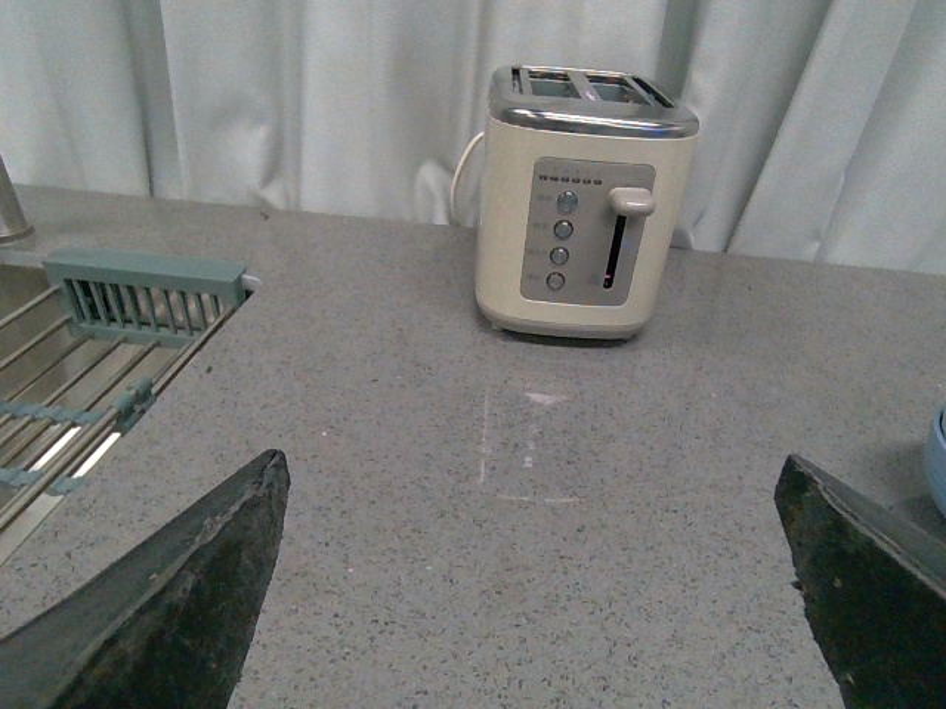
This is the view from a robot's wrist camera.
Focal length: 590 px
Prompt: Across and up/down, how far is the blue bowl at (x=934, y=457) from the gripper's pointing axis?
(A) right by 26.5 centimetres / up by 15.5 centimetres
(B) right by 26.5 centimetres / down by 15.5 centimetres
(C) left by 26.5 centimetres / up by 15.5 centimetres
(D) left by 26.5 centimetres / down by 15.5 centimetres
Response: (B) right by 26.5 centimetres / down by 15.5 centimetres

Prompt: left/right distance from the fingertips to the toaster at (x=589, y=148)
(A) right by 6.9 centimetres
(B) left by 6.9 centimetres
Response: (A) right by 6.9 centimetres

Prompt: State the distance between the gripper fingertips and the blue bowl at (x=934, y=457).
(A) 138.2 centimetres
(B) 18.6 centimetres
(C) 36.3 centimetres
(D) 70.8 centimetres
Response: (C) 36.3 centimetres

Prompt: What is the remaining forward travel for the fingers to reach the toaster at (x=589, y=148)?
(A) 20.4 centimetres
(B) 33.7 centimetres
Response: (B) 33.7 centimetres

